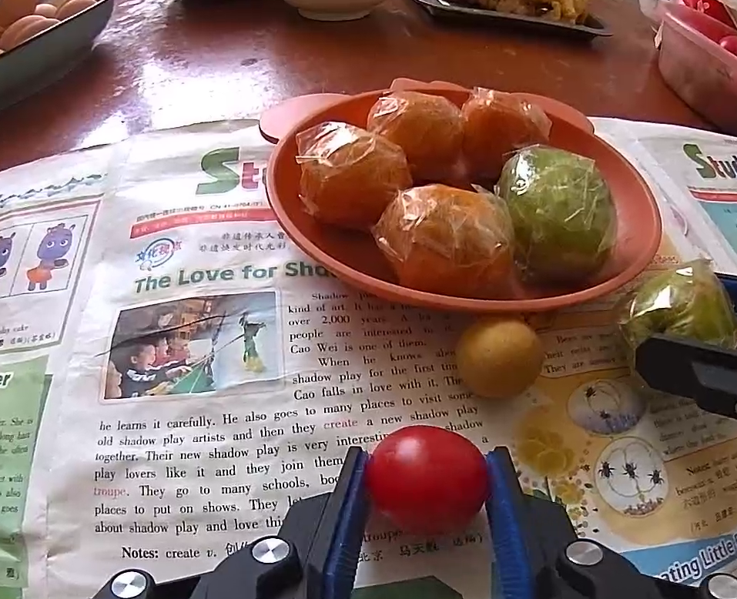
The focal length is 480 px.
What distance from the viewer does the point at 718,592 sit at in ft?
0.170

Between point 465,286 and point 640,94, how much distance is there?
0.310 meters

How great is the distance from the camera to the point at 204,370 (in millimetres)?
144

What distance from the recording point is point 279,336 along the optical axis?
15.2cm

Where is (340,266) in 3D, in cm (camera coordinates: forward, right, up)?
(13.8, -0.8, 1.0)

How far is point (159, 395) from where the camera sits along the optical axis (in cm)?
13.8

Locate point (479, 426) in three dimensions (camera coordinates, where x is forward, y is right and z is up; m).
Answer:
(0.137, 0.033, -0.038)

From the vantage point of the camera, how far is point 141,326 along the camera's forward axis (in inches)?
6.03

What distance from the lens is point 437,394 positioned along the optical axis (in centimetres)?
14.3

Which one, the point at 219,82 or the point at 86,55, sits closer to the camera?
the point at 219,82

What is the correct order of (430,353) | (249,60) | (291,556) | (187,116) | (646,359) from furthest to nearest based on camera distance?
(249,60) > (187,116) > (430,353) > (646,359) > (291,556)

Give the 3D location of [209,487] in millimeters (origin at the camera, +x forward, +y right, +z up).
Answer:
(121, -46, -51)

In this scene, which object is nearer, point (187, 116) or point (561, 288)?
point (561, 288)

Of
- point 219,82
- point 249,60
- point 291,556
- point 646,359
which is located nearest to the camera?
point 291,556

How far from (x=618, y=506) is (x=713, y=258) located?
0.151 meters

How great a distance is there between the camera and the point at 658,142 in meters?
0.254

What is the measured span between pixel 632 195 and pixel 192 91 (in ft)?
0.835

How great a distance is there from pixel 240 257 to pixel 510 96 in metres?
0.130

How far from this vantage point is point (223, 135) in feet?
0.718

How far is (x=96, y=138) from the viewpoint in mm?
235

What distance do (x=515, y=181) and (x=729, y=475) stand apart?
0.441 feet

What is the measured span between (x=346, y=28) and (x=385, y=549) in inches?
14.42

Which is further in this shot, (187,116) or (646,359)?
(187,116)
